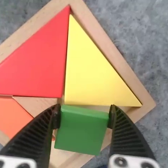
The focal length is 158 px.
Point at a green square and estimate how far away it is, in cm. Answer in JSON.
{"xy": [81, 131], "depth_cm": 11.9}
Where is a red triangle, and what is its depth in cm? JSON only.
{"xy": [34, 66], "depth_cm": 11.8}
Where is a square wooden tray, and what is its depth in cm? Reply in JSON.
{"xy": [109, 52], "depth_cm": 12.6}
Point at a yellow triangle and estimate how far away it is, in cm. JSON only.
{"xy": [90, 77], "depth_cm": 12.6}
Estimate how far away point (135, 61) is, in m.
0.137
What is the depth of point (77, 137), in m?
0.121
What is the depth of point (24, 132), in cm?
9.2
